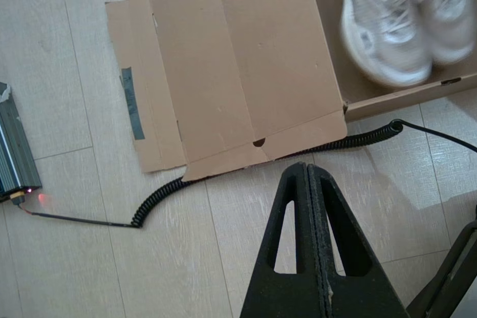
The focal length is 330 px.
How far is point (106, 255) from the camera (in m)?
0.67
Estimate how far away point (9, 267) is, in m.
0.70
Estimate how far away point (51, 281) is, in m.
0.69
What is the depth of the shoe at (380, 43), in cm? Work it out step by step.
True span ≈ 12.7 cm
Edges: (343, 43), (425, 43)
Apparent span = 425 - 343 = 82 px
Depth = focal length × true span / apparent span = 330 × 12.7 / 82 = 51.1 cm
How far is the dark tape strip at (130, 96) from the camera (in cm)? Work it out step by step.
True span ≈ 14.7 cm
Edges: (124, 68), (139, 139)
Apparent span = √((139 - 124)² + (139 - 68)²) = 73 px
Depth = focal length × true span / apparent span = 330 × 14.7 / 73 = 66.5 cm
